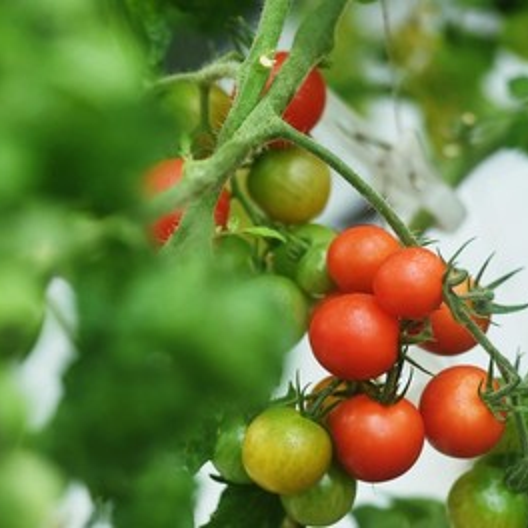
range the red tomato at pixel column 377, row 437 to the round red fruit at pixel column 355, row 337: 3.3 cm
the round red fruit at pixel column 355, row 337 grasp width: 2.7 cm
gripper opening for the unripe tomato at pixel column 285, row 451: 2.6 cm
